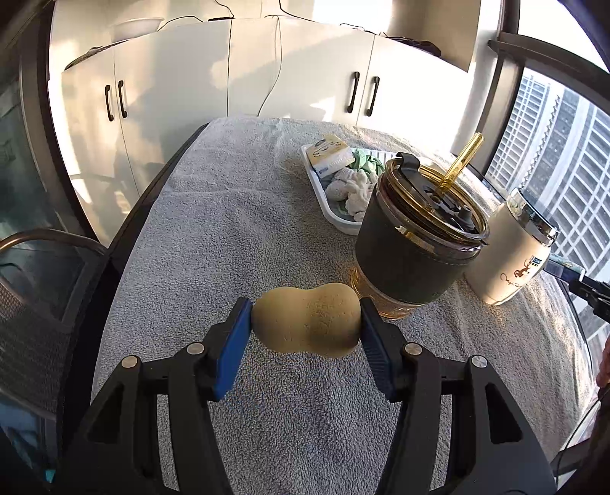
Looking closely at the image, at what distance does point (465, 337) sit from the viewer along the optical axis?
0.174 metres

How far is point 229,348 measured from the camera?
8.0 centimetres

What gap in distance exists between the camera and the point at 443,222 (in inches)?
4.33

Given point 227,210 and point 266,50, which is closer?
point 227,210

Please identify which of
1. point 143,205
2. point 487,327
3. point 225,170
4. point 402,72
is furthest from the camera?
point 402,72

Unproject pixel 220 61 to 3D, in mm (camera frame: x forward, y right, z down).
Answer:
(463, -221, -487)

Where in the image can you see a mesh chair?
(34, 304)

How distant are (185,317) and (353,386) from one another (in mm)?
140

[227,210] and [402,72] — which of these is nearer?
[227,210]

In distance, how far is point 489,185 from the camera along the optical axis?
0.494m

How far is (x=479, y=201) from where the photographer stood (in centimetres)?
37.8

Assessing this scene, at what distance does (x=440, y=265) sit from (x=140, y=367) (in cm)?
15.5

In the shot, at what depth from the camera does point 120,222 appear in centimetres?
81.9

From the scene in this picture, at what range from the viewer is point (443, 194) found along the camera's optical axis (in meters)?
0.140

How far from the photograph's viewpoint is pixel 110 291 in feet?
0.551

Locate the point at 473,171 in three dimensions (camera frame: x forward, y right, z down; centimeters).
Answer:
(55.5, 52.2, -22.1)

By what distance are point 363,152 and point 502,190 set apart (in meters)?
0.942

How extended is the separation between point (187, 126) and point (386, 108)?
0.603 metres
